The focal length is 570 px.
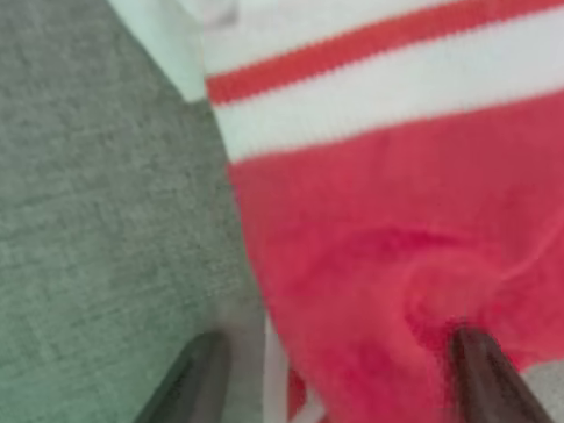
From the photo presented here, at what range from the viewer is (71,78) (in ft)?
0.313

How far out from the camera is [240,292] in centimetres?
10.5

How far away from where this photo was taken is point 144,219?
9.9 centimetres

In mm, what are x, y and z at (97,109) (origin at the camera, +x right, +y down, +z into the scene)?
(-29, -16, 97)

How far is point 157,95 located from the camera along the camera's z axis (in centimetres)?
9.9

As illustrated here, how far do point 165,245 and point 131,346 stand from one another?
0.060ft

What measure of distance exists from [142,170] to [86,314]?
2.6 cm

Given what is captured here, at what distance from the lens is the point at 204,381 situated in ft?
0.295

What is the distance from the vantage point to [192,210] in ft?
0.333

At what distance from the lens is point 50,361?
3.75 inches

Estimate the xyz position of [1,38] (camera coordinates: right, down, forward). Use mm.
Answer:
(-41, -25, 92)

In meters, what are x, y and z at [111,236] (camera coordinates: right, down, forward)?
(-0.028, 0.004, 0.098)

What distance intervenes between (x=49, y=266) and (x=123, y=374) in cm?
2.2

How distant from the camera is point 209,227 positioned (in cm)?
10.3

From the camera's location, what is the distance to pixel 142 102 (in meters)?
0.099
